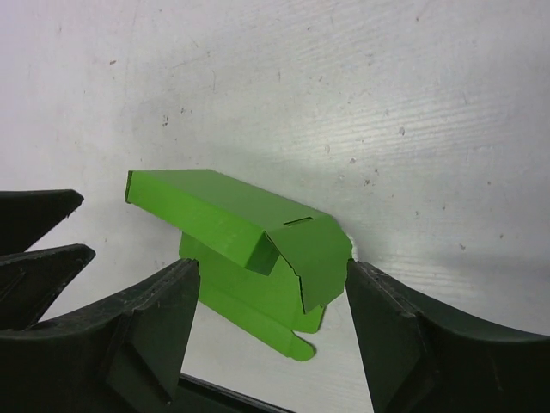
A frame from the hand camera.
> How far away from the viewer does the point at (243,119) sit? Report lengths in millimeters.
about 284mm
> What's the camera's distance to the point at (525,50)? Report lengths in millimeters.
about 179mm
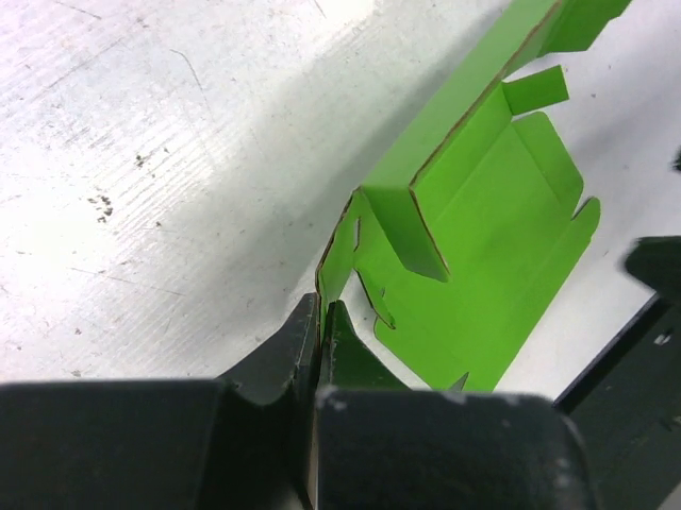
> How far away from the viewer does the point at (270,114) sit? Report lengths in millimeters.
about 197mm
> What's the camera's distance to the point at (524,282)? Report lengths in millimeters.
about 250mm
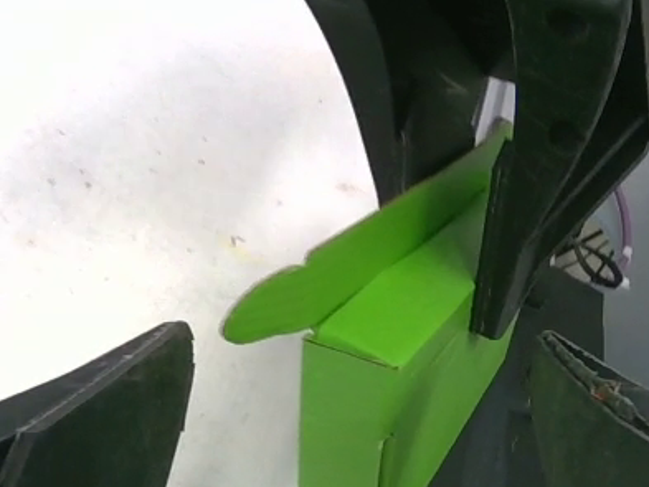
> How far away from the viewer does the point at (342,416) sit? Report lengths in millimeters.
about 162mm
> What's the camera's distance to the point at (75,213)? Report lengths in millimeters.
about 354mm
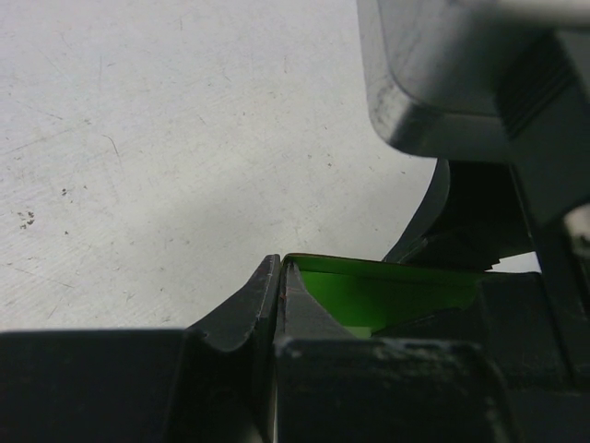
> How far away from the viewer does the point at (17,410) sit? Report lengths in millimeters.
about 29mm
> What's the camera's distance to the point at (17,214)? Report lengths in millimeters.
about 211mm
